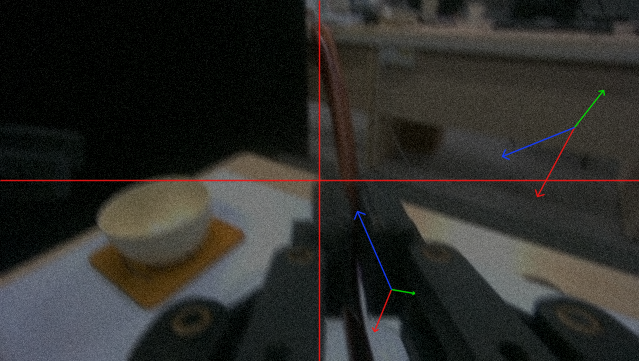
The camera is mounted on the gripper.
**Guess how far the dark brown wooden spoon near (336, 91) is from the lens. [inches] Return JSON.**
{"estimate_in": 3.4}

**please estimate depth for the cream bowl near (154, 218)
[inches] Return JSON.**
{"estimate_in": 16.7}

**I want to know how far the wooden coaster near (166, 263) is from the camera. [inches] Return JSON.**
{"estimate_in": 14.4}

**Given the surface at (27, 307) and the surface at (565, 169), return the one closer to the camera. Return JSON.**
{"estimate": "surface at (27, 307)"}

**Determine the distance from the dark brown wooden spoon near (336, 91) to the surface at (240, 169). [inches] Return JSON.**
{"estimate_in": 22.2}

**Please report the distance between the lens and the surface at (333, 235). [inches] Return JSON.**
{"estimate_in": 2.9}

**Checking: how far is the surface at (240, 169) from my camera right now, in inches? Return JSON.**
{"estimate_in": 24.7}

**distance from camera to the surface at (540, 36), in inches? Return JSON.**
{"estimate_in": 49.5}

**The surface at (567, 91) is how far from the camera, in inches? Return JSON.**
{"estimate_in": 48.6}

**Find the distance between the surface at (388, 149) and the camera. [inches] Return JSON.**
{"estimate_in": 78.9}

